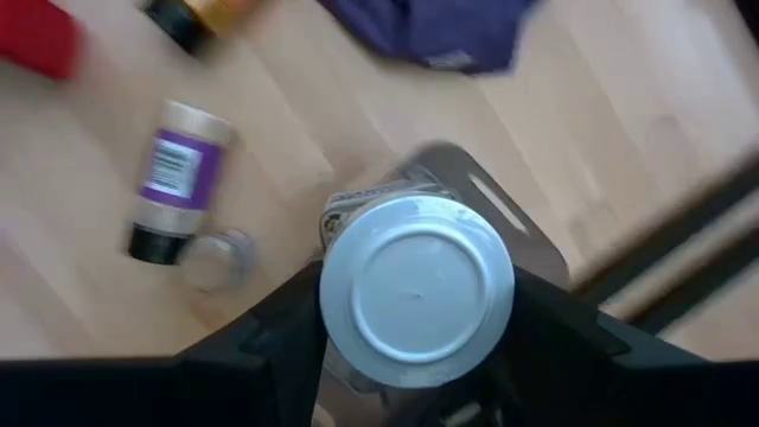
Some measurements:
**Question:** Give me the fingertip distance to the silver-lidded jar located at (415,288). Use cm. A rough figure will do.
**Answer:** 3

